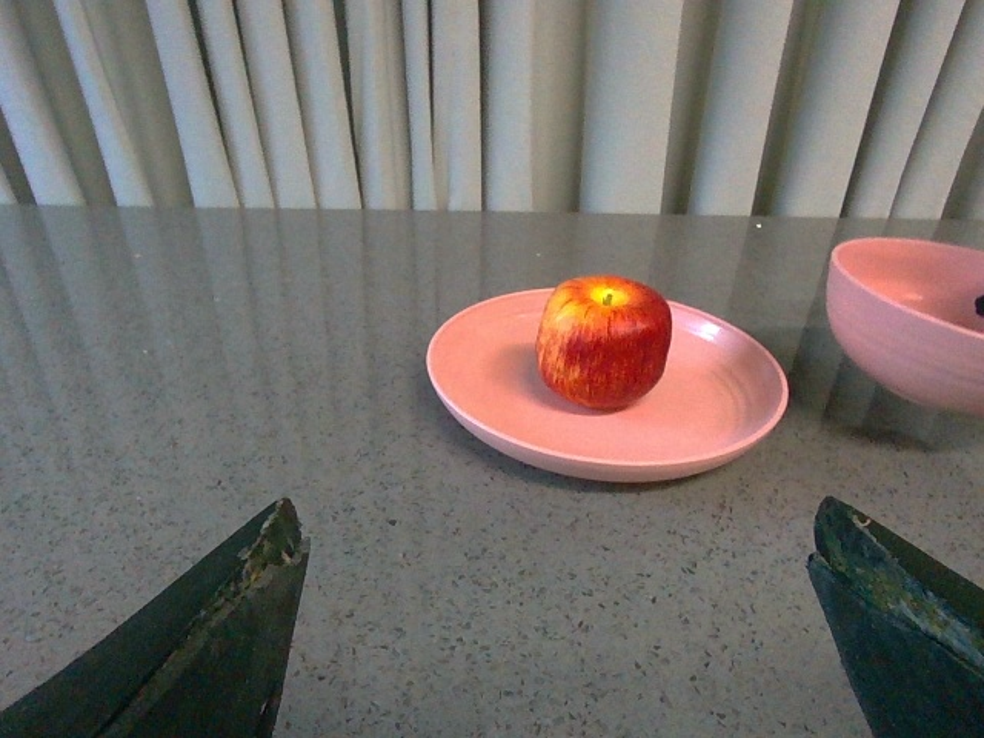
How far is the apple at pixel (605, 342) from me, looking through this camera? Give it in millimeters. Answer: I'd say 298 mm.
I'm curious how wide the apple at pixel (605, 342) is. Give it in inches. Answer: About 2.7 in across.
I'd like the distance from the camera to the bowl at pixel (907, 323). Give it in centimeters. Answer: The bowl at pixel (907, 323) sits about 27.3 cm away.
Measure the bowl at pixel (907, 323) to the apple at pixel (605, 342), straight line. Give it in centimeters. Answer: About 13.4 cm.
